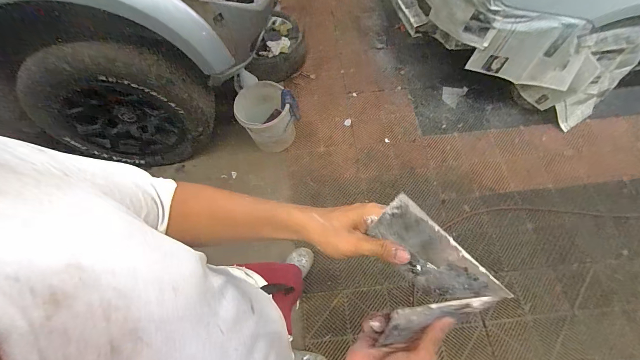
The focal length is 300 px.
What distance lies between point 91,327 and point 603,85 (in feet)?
7.49

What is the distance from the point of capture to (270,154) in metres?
1.79

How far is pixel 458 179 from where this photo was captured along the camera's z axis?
5.462ft

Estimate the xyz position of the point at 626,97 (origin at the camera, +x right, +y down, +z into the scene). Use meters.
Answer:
(1.894, -0.512, 1.847)

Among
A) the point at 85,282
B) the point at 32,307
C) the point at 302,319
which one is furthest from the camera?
the point at 302,319

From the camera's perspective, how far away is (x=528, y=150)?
1687mm

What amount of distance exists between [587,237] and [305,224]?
1.72m

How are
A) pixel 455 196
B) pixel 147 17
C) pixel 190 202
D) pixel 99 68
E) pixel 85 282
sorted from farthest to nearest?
pixel 455 196 > pixel 99 68 > pixel 147 17 > pixel 190 202 > pixel 85 282

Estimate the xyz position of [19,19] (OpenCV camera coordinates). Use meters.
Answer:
(-0.981, -0.524, 0.976)

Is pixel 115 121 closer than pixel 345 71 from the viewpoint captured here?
Yes

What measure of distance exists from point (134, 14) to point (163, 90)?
314 mm

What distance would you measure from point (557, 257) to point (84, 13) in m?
2.17

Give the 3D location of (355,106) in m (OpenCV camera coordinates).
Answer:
(0.229, -0.470, 1.908)

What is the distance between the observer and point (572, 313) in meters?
1.31

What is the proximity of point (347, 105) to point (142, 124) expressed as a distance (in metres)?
1.16

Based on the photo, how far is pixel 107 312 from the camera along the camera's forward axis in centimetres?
21.1

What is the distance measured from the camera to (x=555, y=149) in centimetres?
165.4

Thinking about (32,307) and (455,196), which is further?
(455,196)

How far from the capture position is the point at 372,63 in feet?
6.69

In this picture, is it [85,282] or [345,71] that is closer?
[85,282]

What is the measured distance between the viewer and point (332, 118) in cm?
186.8

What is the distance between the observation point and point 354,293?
1410 millimetres

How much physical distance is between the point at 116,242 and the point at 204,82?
1.22m
